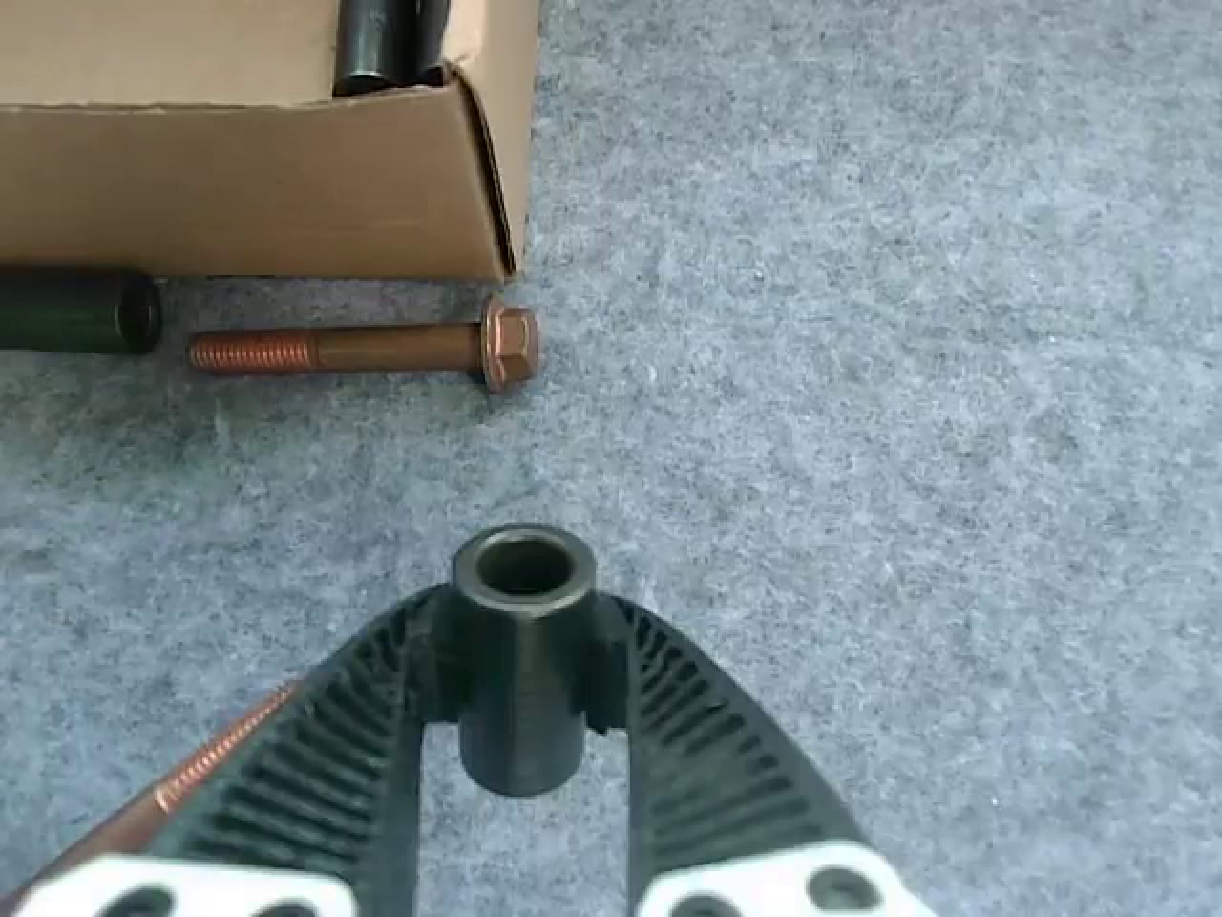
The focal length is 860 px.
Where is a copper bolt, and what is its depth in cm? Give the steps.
Location: (499, 344)
Edges: (191, 344), (537, 344)
Size in pixels = 537 - 191 = 346 px
Physical size ≈ 7.3 cm
Distance = focal length · physical size / size in pixels = 860 · 7.3 / 346 = 18.1 cm
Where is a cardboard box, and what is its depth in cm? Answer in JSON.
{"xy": [176, 138], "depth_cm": 14.1}
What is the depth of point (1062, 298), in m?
0.191
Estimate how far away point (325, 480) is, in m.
0.189
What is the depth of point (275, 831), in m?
0.080
